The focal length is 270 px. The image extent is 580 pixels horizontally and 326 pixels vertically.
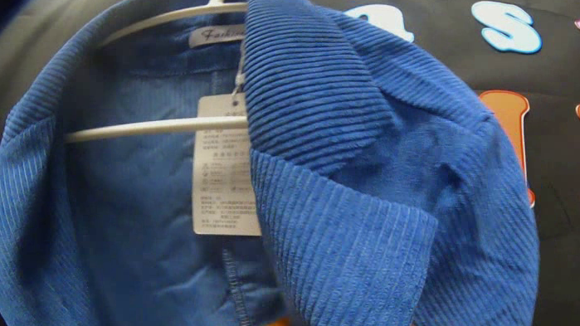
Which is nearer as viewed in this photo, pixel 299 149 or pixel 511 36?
pixel 299 149

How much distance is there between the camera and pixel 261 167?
0.103 metres

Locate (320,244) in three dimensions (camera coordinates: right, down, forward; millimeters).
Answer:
(11, 33, 90)

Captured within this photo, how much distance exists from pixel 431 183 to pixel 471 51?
640 millimetres

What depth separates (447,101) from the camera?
0.398 feet

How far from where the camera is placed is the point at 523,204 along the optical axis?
3.82 inches

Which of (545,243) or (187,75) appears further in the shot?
(545,243)

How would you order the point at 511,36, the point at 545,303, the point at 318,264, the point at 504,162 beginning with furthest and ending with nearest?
the point at 511,36 > the point at 545,303 > the point at 504,162 > the point at 318,264

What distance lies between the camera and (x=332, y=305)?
0.265 feet

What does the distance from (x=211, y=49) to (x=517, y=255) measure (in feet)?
0.761

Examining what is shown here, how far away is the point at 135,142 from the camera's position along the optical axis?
0.505 ft

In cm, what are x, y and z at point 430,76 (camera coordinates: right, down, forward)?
(7.8, -6.0, 13.2)

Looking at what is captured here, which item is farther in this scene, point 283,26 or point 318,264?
point 283,26

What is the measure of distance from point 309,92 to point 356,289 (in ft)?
0.294

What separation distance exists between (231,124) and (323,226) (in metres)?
0.076

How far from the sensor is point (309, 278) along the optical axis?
8.7cm

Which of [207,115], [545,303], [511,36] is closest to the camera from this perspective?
[207,115]

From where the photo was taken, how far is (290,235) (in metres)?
0.093

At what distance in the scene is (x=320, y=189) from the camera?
0.097m

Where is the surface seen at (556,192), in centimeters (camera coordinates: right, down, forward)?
(57.2, 4.2, 35.7)

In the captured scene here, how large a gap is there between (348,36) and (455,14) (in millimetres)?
696

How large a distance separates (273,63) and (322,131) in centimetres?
4.1

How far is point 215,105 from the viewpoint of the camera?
0.151 meters
